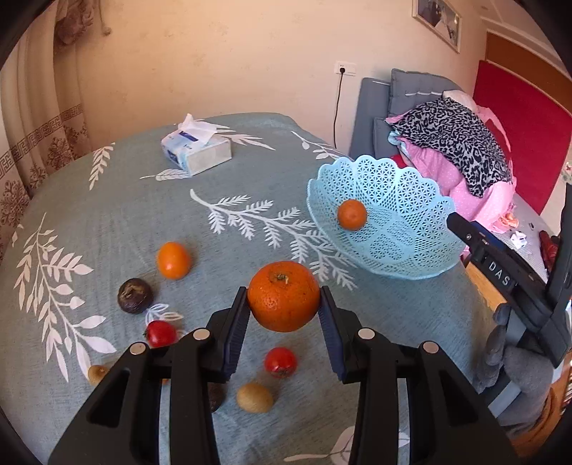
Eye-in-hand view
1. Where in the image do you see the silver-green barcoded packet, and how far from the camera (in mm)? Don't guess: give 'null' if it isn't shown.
null
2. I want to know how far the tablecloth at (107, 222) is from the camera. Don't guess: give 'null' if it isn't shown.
263 millimeters
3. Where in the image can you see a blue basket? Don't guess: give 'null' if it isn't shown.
(404, 200)
